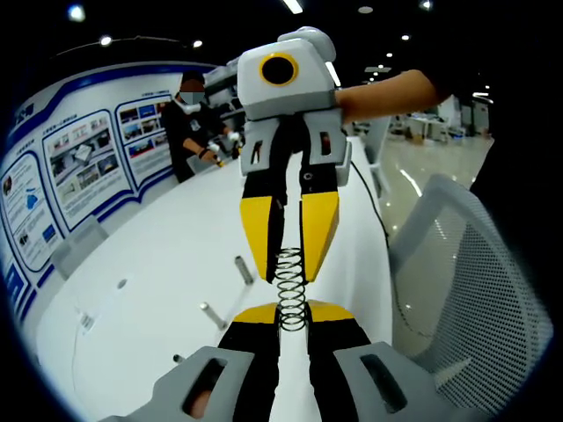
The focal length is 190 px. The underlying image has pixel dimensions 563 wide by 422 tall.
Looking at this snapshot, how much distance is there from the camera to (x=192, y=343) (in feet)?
0.67

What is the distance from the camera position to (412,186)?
200.9 cm

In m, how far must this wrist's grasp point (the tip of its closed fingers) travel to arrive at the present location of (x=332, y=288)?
0.17

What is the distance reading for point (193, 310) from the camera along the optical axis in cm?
26.0

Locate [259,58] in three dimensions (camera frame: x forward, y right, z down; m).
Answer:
(0.094, -0.019, -0.109)

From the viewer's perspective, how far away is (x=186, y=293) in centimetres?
29.8

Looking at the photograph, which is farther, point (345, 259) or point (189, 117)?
point (189, 117)

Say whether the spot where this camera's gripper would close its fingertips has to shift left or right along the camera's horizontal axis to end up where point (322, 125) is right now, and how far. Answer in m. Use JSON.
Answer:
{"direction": "right", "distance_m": 0.023}

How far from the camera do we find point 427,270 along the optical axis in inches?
8.38

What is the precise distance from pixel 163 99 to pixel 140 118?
0.47 metres

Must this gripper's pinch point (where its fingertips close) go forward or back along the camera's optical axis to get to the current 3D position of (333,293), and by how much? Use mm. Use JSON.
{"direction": "forward", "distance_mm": 140}

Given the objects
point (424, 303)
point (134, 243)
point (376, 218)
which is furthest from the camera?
point (134, 243)

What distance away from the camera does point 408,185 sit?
2062 mm

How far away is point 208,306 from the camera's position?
0.20m

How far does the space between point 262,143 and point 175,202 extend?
0.85 metres

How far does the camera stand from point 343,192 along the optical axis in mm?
533

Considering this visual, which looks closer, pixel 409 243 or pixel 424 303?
pixel 424 303

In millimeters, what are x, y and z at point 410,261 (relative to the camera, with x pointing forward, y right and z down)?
(257, 208, 78)

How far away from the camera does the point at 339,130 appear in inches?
4.77

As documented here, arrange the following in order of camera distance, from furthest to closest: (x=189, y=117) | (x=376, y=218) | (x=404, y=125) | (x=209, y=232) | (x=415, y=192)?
1. (x=404, y=125)
2. (x=415, y=192)
3. (x=189, y=117)
4. (x=209, y=232)
5. (x=376, y=218)

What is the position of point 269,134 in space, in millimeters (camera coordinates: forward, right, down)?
(135, -13, -63)

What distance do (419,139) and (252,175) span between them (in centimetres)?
566.1

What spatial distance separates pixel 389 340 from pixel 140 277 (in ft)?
1.76

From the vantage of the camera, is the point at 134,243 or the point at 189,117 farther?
the point at 189,117

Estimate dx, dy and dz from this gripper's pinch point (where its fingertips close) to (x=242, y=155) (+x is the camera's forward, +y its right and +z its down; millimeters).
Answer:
(16, -37, -104)

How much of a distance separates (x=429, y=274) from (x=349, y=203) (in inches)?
11.62

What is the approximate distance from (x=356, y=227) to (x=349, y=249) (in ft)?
0.24
